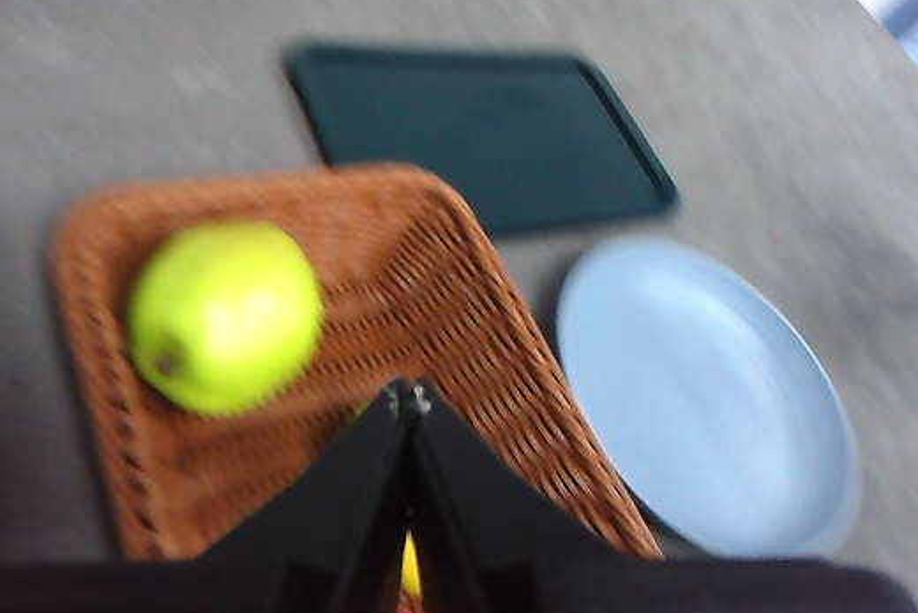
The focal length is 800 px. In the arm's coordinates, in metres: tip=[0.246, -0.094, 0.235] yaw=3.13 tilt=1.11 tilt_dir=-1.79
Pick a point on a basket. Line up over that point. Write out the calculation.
Basket: pixel (421, 295)
Going straight down, the gripper lands: below the image
Error right in the image ≈ 0.085 m
Error up in the image ≈ 0.191 m
Image right, in the arm's axes = (cos(yaw), sin(yaw)) = (cos(3.13), sin(3.13)) = (-1.000, 0.012)
Image up, in the arm's axes = (-sin(yaw), cos(yaw)) = (-0.012, -1.000)
Move = error right × image right + error up × image up = 0.085 × (-1.000, 0.012) + 0.191 × (-0.012, -1.000) = (-0.087, -0.190) m
Target = tip + move = (0.246, -0.094) + (-0.087, -0.190) = (0.159, -0.284) m
Distance to move = √((-0.087)² + (-0.190)²) = 0.209 m
Lined up to begin with (within 0.02 m)? 0.209 ≥ 0.02, so no
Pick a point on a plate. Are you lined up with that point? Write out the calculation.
Plate: pixel (715, 410)
Going straight down, the gripper lands: below the image
Error right in the image ≈ 0.287 m
Error up in the image ≈ 0.180 m
Image right, in the arm's axes = (cos(yaw), sin(yaw)) = (cos(3.13), sin(3.13)) = (-1.000, 0.012)
Image up, in the arm's axes = (-sin(yaw), cos(yaw)) = (-0.012, -1.000)
Move = error right × image right + error up × image up = 0.287 × (-1.000, 0.012) + 0.180 × (-0.012, -1.000) = (-0.289, -0.177) m
Target = tip + move = (0.246, -0.094) + (-0.289, -0.177) = (-0.043, -0.271) m
Distance to move = √((-0.289)² + (-0.177)²) = 0.339 m
Lined up (within 0.02 m)? 0.339 ≥ 0.02, so no
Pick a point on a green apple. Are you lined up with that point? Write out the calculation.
Green apple: pixel (225, 304)
Going straight down, the gripper lands: below the image
Error right in the image ≈ -0.017 m
Error up in the image ≈ 0.119 m
Image right, in the arm's axes = (cos(yaw), sin(yaw)) = (cos(3.13), sin(3.13)) = (-1.000, 0.012)
Image up, in the arm's axes = (-sin(yaw), cos(yaw)) = (-0.012, -1.000)
Move = error right × image right + error up × image up = -0.017 × (-1.000, 0.012) + 0.119 × (-0.012, -1.000) = (0.016, -0.119) m
Target = tip + move = (0.246, -0.094) + (0.016, -0.119) = (0.262, -0.213) m
Distance to move = √(0.016² + (-0.119)²) = 0.120 m
Lined up (within 0.02 m)? 0.120 ≥ 0.02, so no
